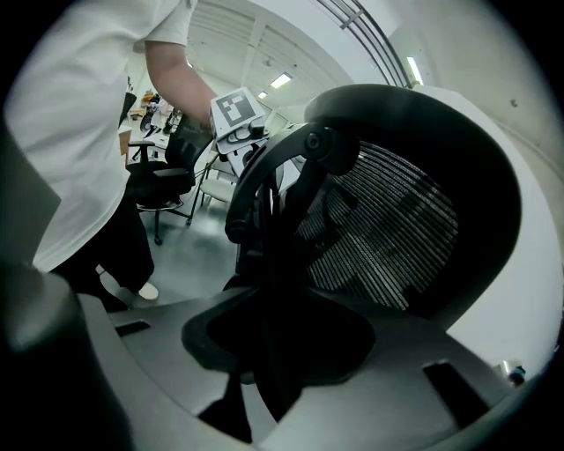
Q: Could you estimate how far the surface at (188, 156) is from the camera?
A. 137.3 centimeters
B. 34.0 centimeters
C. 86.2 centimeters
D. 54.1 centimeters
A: C
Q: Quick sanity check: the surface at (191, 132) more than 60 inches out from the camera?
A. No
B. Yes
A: A
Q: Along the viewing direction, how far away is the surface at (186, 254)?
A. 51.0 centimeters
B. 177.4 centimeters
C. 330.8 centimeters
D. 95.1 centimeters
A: D
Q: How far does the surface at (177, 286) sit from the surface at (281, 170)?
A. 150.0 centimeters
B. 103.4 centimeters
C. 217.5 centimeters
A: B
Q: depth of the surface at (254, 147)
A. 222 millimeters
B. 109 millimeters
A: A
